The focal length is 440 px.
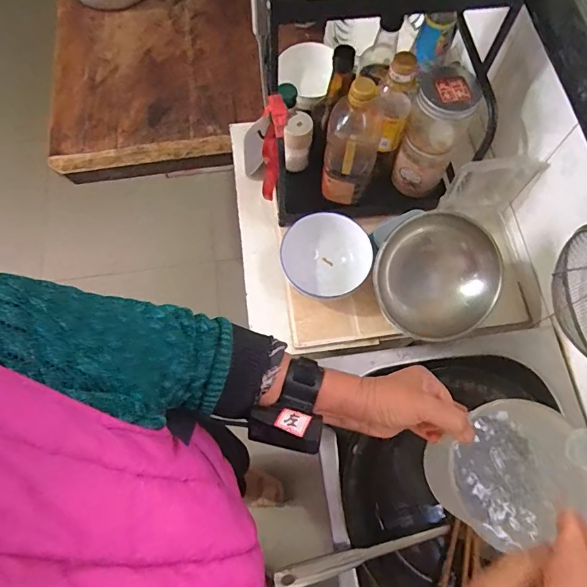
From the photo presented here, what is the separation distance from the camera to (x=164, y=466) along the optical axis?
0.218 metres

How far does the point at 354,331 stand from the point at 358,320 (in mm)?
19

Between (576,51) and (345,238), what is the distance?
0.372m

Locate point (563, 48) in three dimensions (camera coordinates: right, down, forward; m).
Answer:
(0.293, -0.266, 0.478)

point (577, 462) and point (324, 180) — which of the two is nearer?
point (577, 462)

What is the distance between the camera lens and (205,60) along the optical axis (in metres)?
1.033

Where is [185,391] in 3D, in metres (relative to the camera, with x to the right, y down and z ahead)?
(-0.102, 0.093, 0.416)

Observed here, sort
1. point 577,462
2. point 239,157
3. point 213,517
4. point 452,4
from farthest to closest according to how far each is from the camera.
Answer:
point 239,157 → point 452,4 → point 577,462 → point 213,517

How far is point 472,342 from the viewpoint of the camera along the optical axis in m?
0.648

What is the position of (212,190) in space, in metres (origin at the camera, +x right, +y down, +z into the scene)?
(-0.349, -0.446, 1.894)

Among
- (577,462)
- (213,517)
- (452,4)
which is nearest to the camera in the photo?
(213,517)

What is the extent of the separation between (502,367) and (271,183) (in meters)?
0.441

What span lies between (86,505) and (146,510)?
27 mm

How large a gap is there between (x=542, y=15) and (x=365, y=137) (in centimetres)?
24.5

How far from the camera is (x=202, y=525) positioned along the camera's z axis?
0.731 feet

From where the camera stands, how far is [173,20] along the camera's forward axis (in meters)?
1.056

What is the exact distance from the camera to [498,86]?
2.393 ft

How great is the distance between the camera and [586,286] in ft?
1.883

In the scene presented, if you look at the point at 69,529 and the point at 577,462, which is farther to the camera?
the point at 577,462

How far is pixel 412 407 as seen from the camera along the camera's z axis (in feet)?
1.394

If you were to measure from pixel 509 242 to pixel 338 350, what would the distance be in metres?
0.361

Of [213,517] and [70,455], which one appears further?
[213,517]

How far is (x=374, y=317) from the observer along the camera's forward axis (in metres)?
0.709
